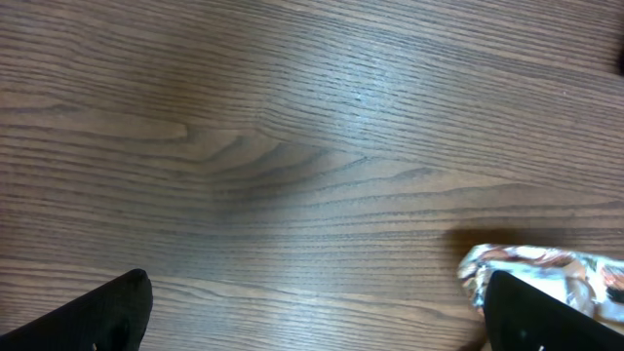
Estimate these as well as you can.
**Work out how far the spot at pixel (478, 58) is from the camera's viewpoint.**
23.4 centimeters.

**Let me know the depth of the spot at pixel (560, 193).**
27.0 centimeters.

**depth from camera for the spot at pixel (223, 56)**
21.6 centimeters.

